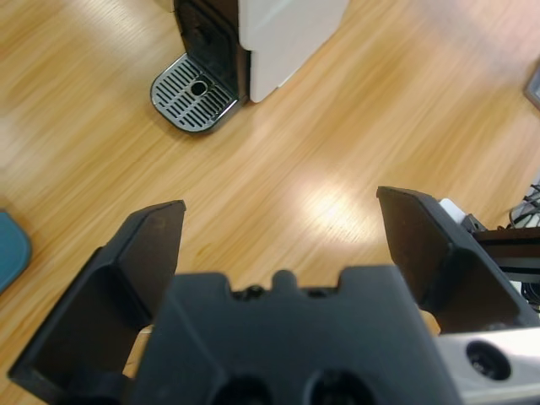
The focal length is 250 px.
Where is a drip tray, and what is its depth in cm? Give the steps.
Pixel: (186, 94)
Edges: (161, 73), (217, 121)
Apparent size = √((217 - 161)² + (121 - 73)²) = 74 px
Actual size ≈ 8.3 cm
Distance from the camera = focal length × actual size / apparent size = 250 × 8.3 / 74 = 28.0 cm
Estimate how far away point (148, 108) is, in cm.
30.6
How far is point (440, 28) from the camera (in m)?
0.386
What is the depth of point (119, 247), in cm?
7.7
